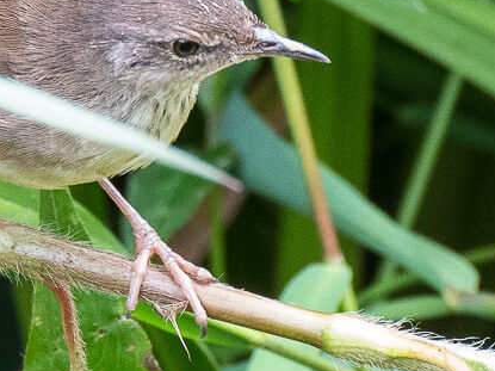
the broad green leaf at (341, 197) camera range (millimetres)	313
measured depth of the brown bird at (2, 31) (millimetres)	287
